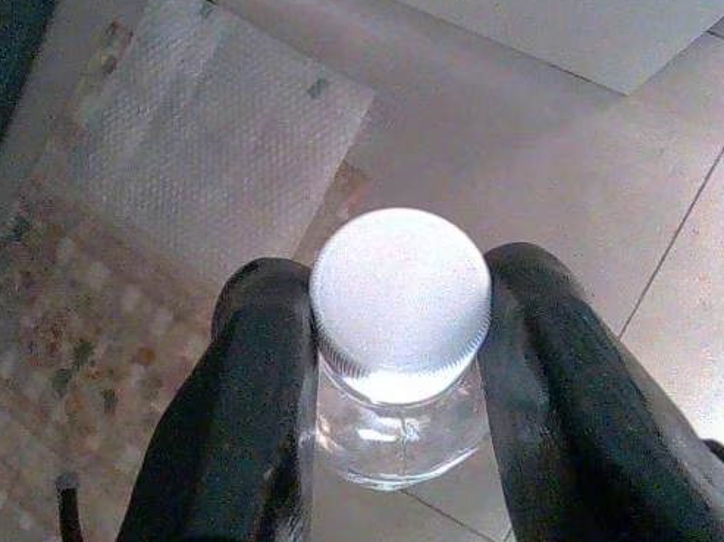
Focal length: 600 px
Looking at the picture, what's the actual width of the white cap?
26mm
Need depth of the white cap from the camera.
90mm
